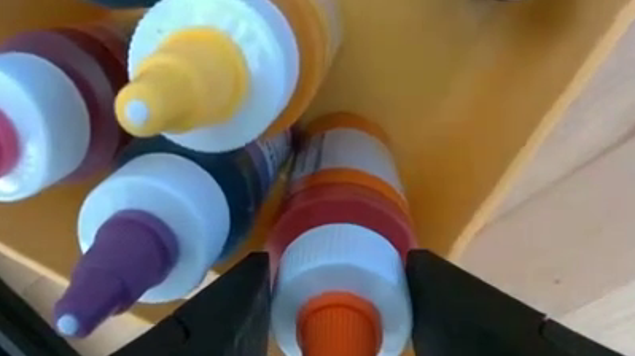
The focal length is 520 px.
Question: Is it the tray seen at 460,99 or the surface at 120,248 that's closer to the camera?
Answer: surface at 120,248

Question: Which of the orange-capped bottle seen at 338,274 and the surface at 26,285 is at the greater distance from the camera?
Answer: surface at 26,285

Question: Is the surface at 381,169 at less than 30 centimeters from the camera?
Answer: Yes

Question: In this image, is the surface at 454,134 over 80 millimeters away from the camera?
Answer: Yes

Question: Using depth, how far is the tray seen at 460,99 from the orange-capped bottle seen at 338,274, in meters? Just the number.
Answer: 0.099

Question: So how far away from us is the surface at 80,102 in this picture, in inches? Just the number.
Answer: 3.9

